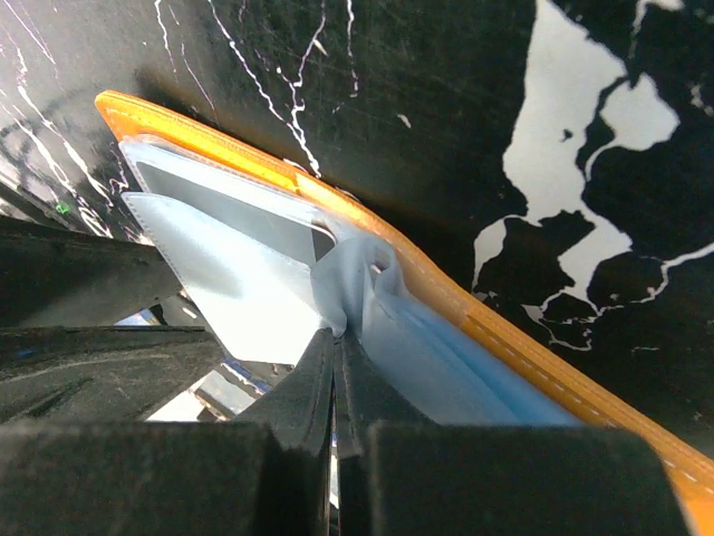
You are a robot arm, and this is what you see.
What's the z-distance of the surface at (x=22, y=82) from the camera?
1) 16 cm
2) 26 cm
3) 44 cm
1
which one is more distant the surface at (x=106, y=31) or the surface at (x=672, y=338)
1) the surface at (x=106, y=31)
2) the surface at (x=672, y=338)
1
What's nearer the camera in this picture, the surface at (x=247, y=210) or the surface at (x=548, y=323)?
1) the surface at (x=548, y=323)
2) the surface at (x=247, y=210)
1
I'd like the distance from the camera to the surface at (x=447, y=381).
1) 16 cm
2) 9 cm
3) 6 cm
2
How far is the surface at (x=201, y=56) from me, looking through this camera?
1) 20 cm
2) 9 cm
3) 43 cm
2
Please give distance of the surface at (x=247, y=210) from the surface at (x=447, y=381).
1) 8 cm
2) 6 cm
2
